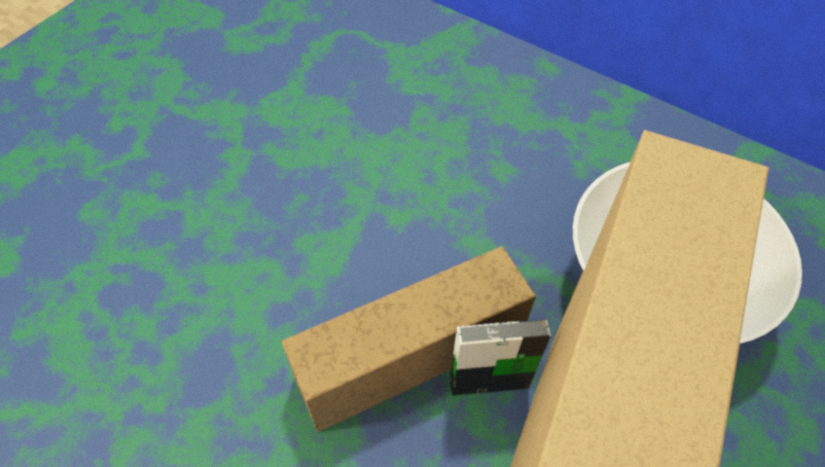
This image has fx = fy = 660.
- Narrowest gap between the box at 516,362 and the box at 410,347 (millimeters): 6 mm
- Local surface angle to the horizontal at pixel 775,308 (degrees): 60 deg
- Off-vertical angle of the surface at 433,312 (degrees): 90 deg
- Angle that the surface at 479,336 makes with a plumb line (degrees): 88 deg
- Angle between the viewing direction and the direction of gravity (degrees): 34 deg
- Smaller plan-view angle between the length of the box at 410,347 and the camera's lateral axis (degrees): 26 deg
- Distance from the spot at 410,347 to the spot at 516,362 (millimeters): 59 mm
